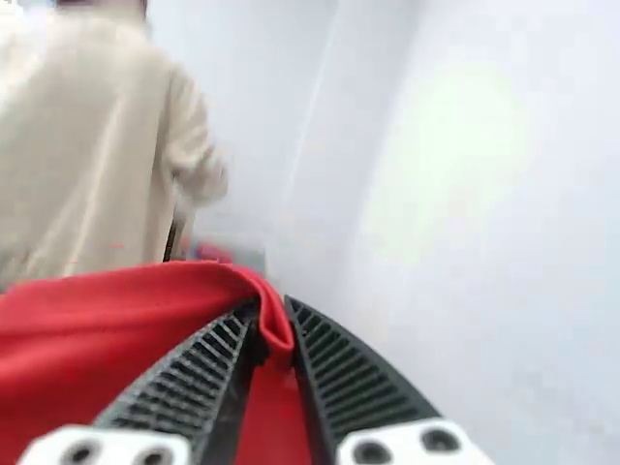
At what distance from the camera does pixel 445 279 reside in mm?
851

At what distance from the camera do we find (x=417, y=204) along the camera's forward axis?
0.95 m

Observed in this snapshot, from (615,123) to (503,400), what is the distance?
42.7 cm

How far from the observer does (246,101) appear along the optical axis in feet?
4.53

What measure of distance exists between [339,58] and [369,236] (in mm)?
542

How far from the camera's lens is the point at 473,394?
748 millimetres

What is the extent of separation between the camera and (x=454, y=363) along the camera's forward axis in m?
0.80

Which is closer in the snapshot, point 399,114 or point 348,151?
point 399,114

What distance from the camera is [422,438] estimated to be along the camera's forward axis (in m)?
0.07

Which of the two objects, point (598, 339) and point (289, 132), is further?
point (289, 132)

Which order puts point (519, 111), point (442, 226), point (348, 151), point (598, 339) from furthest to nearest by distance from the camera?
point (348, 151), point (442, 226), point (519, 111), point (598, 339)

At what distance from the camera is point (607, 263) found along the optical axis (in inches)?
21.65

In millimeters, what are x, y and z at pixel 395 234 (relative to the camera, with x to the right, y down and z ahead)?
(211, 15, 1017)

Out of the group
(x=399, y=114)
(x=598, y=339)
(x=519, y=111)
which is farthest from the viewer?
(x=399, y=114)

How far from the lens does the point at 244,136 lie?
1412 millimetres

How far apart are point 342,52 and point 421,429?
1316 mm

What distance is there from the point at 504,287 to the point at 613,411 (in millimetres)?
230

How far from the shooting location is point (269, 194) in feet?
4.86

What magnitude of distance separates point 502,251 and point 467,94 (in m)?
0.32

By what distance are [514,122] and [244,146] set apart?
88.7 cm

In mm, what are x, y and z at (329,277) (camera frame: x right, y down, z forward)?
(75, 145, 1294)

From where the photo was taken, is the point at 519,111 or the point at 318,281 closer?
the point at 519,111

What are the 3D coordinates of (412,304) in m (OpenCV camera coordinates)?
(0.230, 0.163, 0.941)
